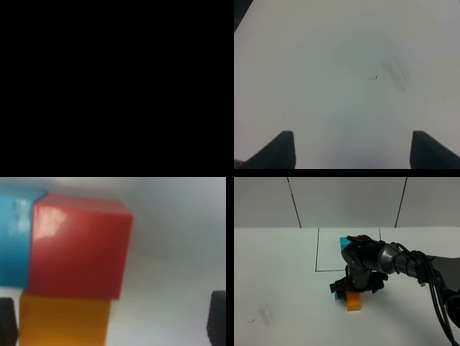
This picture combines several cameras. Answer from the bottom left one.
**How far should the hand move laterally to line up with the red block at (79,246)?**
0.011 meters to the left

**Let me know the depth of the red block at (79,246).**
approx. 0.118 meters

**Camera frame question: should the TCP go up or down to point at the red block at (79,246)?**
up

